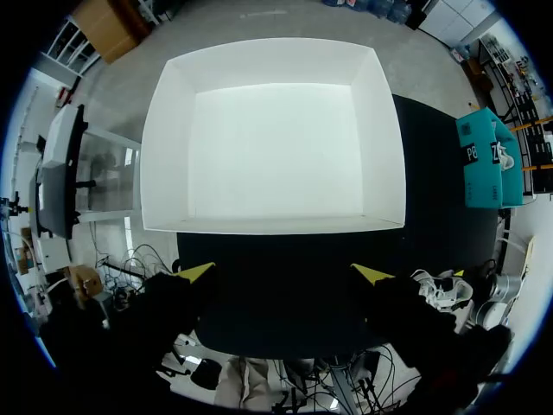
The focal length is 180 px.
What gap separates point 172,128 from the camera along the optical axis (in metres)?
0.278

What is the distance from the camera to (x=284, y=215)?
34.8cm

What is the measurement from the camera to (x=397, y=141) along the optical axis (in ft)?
0.698

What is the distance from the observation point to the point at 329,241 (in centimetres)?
35.1

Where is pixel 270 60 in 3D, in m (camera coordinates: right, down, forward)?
(-0.023, -0.272, 0.275)

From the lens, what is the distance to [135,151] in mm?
1137

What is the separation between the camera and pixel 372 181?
30.3 centimetres

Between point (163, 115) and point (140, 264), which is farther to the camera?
point (140, 264)

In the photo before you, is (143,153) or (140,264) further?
(140,264)

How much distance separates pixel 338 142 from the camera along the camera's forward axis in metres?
0.346

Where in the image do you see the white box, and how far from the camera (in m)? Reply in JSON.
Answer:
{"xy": [164, 156], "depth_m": 0.262}

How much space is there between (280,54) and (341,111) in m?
0.177

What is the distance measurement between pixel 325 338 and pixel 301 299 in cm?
14.9

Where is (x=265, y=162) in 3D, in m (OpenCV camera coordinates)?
(-0.033, -0.077, 0.347)

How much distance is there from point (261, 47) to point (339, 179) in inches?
11.66

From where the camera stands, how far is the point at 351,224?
24.7 cm

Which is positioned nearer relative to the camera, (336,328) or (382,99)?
(382,99)

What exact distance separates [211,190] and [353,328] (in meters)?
0.472
